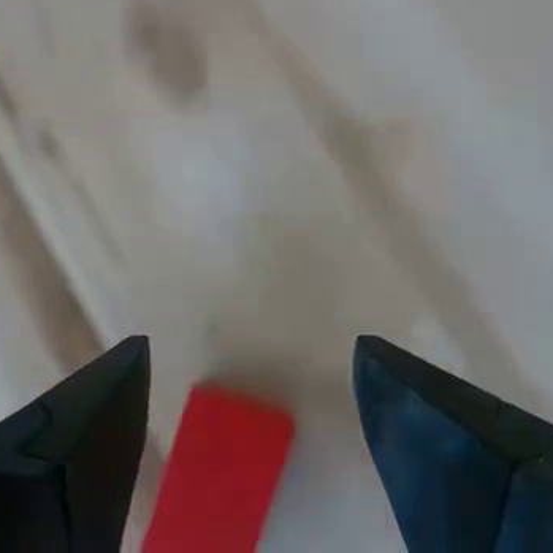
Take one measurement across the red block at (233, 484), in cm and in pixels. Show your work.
Real span ≈ 3.2 cm
Edge pixels: (166, 462), (273, 497)
Apparent span = sqrt((273 - 166)^2 + (497 - 462)^2) = 113 px
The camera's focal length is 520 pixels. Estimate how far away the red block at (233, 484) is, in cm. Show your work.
Depth = focal length * real span / apparent span = 520 * 3.2 / 113 = 14.7 cm
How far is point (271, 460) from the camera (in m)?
0.145
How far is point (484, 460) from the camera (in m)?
0.065
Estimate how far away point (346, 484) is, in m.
0.149
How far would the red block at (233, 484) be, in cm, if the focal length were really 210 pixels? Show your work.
Depth = focal length * real span / apparent span = 210 * 3.2 / 113 = 5.9 cm
